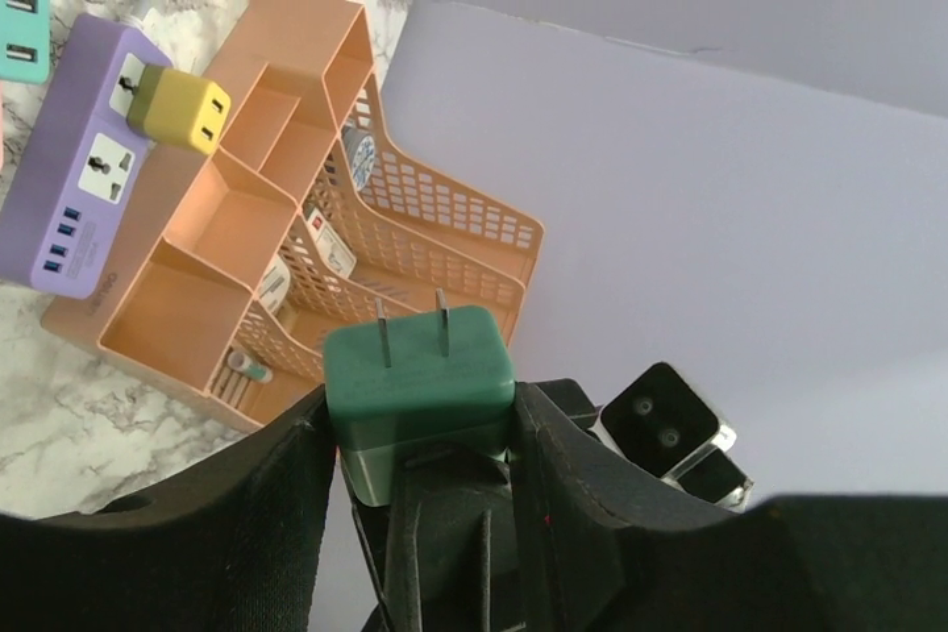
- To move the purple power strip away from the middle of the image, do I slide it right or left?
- left
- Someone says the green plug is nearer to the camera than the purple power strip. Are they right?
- yes
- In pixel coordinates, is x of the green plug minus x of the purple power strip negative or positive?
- positive
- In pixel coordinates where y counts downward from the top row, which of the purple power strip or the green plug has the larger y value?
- the green plug
